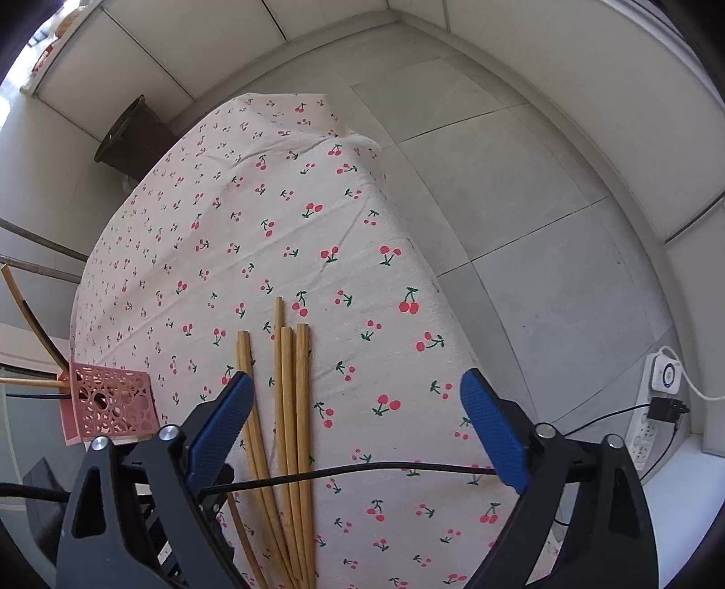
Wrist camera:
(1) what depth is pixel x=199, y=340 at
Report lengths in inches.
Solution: Maybe 8.5 inches.
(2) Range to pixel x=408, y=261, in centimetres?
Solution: It's 18.4 centimetres away.
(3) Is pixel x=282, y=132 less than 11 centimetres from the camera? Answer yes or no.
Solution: no
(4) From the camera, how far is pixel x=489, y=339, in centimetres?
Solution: Roughly 39.2 centimetres.
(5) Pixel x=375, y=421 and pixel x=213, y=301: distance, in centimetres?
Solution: Straight line: 16.6 centimetres.
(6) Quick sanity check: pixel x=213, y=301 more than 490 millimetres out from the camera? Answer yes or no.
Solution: no
